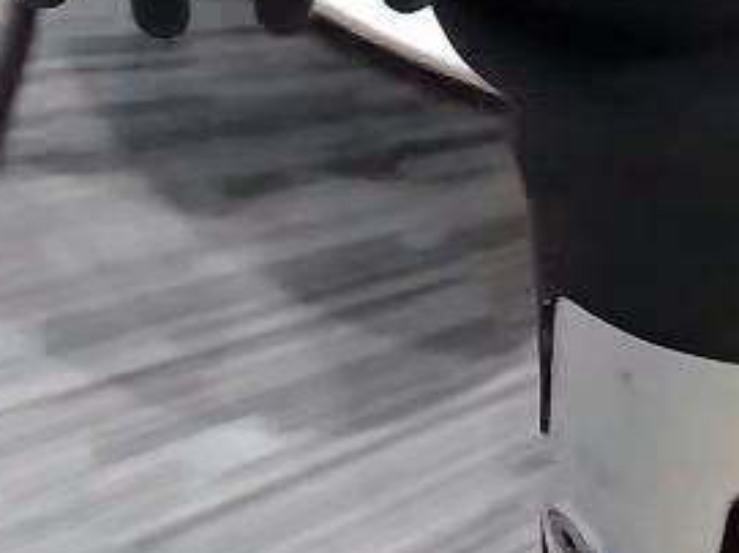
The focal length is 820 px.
Query: Distance of the spot at pixel (77, 197) from the lens? No need to be exact.
Result: 700 mm.
Query: Does the spot at pixel (306, 510) or the spot at pixel (674, 36) sit farther from the camera?
Result: The spot at pixel (306, 510), by depth.
Query: How far would I have to move to get from the spot at pixel (674, 36) to the spot at pixel (306, 510) in a straight line? No need to be exact.
Result: My estimate is 639 mm.
Query: Please give distance of the spot at pixel (181, 366) from the spot at pixel (715, 241). No need to be exact.
Result: Roughly 630 mm.
Query: Distance from the spot at pixel (704, 445) to the spot at pixel (77, 197)? No need to be exact.
Result: About 677 mm.
Query: What is the distance between the camera and the spot at pixel (203, 407)? No need to be exact.
Result: Maybe 666 mm.
Query: Which of these is closer to the viewer: the spot at pixel (181, 366) or the spot at pixel (715, 241)?
Result: The spot at pixel (715, 241) is nearer the lens.
